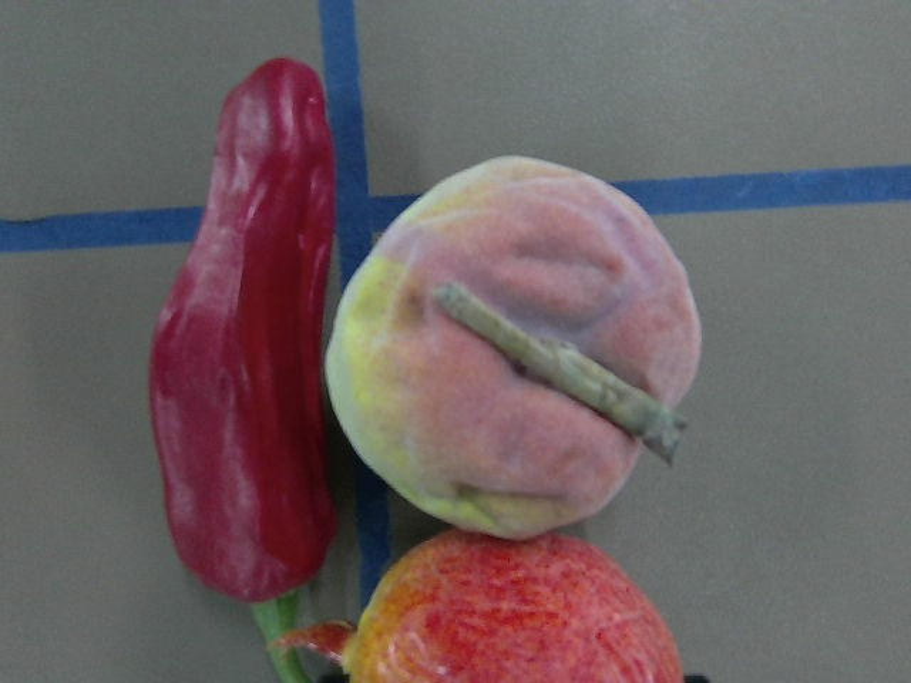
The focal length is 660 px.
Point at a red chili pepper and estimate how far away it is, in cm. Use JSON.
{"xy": [235, 377], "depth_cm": 15.4}
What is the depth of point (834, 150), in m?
0.182
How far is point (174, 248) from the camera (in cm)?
19.1
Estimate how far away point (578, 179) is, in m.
0.131
